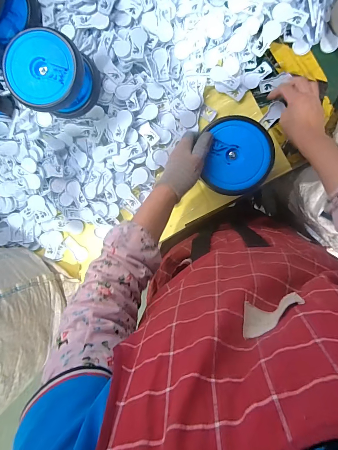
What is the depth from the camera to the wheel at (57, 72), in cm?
50.2
